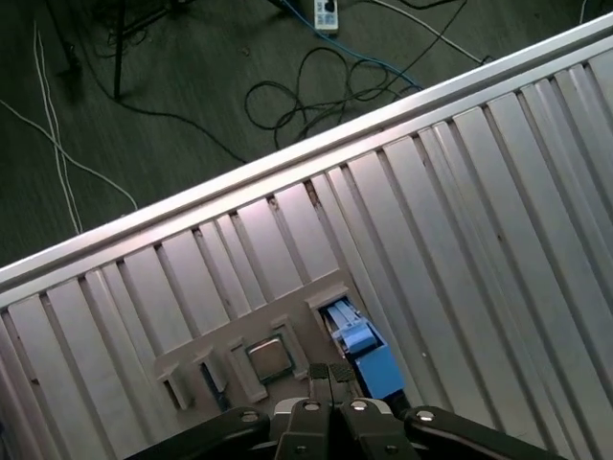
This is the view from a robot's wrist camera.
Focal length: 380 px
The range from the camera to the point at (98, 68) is 120.8 cm.
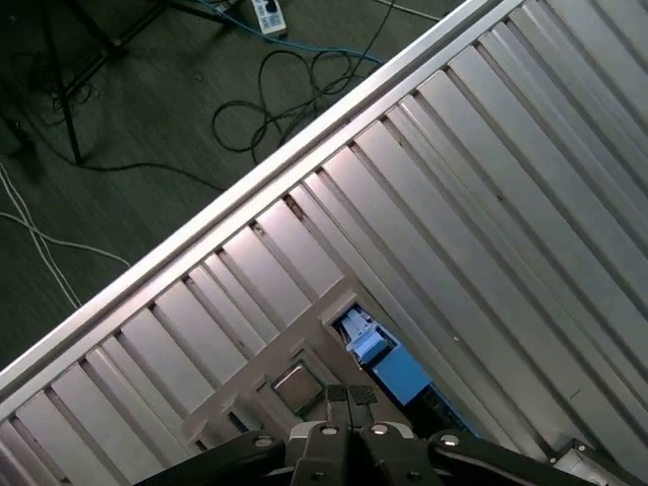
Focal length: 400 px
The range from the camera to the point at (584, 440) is 37.9 cm.
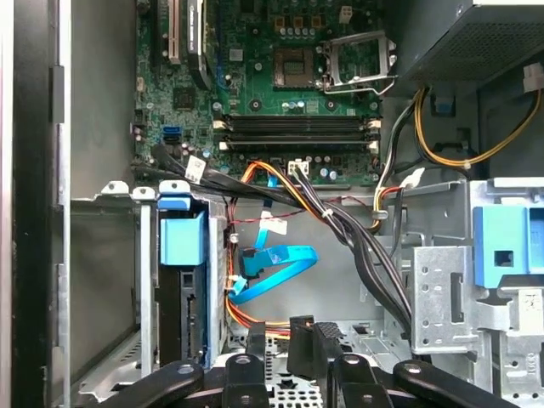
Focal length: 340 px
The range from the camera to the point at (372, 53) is 33.0 cm.
